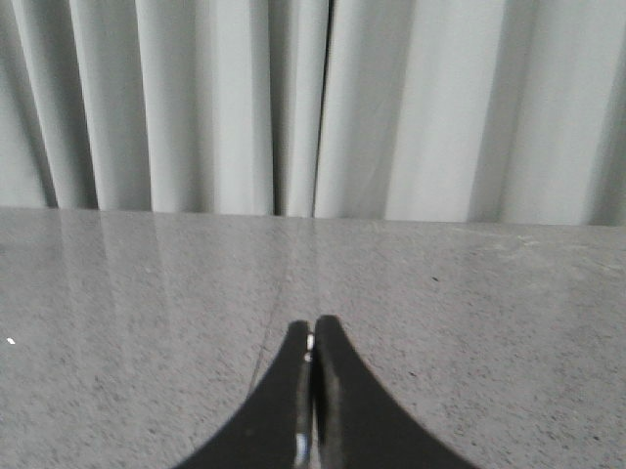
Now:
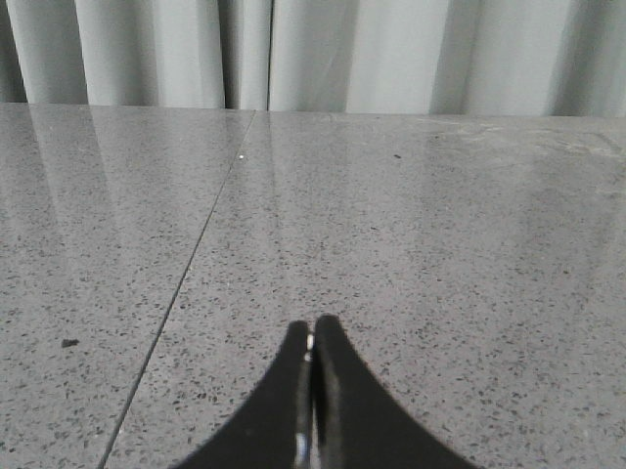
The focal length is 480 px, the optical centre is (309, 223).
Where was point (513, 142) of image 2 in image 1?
[549, 260]
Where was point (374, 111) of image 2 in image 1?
[413, 217]
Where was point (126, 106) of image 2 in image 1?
[186, 212]
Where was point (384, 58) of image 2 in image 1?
[423, 170]
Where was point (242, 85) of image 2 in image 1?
[290, 194]
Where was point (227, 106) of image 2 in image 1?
[276, 212]
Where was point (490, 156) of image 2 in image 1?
[526, 280]
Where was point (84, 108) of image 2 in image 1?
[148, 215]
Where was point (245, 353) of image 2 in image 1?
out of view
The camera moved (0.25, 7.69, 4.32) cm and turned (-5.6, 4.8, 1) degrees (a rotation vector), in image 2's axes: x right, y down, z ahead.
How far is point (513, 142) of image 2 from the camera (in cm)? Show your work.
Same point in image 1: (549, 260)
Lens distortion: small
With the camera's turn undone = (549, 260) rotated by (5.6, -4.8, -1) degrees = (500, 209)
Shift in y = 209 - 142 = 67 px
Pixels from centre = 209 - 223 = -14 px
Depth = (focal length · move down - pixels from centre · move ahead) / shift = (480 · 7.69 - (-14) · 4.32) / 67 = (3691.2 - (-60.48)) / 67 = 3751.68 / 67 = 56.0 cm
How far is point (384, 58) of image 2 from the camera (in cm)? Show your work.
Same point in image 1: (423, 170)
Lens distortion: small
With the camera's turn undone = (423, 170) rotated by (5.6, -4.8, -1) degrees = (381, 121)
Shift in y = 121 - 58 = 63 px
Pixels from centre = 121 - 223 = -102 px
Depth = (focal length · move down - pixels from centre · move ahead) / shift = (480 · 7.69 - (-102) · 4.32) / 63 = (3691.2 - (-440.64)) / 63 = 4131.84 / 63 = 65.6 cm
